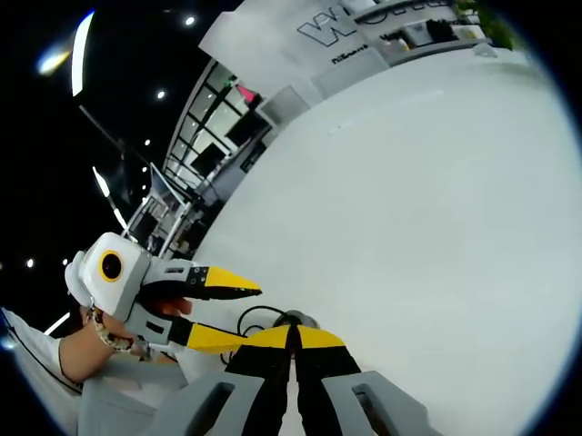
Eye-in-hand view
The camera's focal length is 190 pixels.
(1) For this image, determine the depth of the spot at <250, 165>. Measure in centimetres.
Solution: Approximately 206.2 cm.
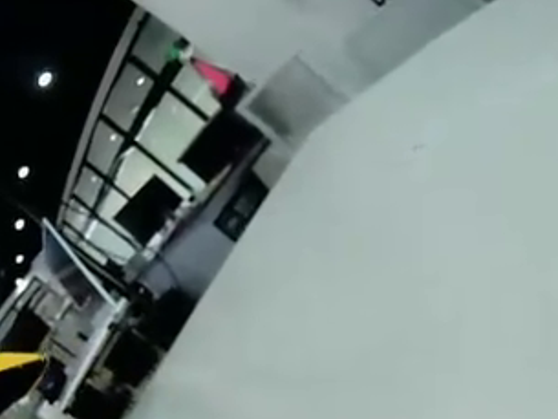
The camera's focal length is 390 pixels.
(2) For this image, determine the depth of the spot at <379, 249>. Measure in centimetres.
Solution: Approximately 35.4 cm.
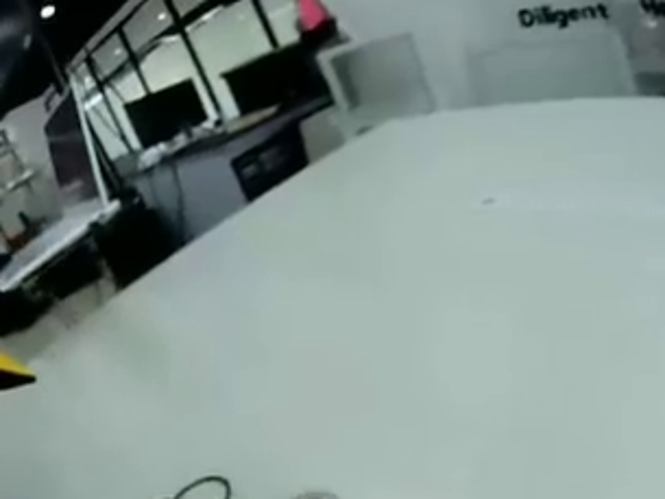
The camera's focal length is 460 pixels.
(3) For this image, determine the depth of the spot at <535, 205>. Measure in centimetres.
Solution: Approximately 49.6 cm.
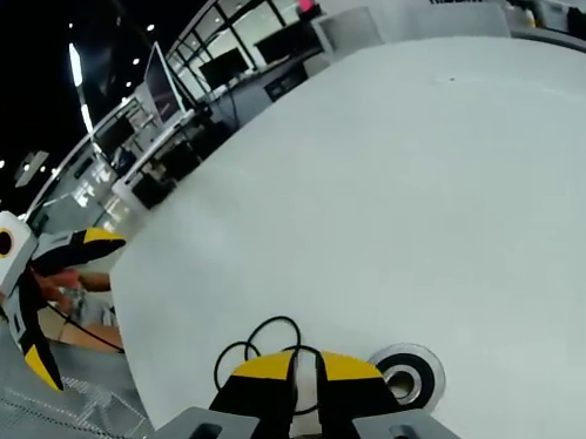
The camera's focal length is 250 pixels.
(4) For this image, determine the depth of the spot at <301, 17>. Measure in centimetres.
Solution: Approximately 176.8 cm.
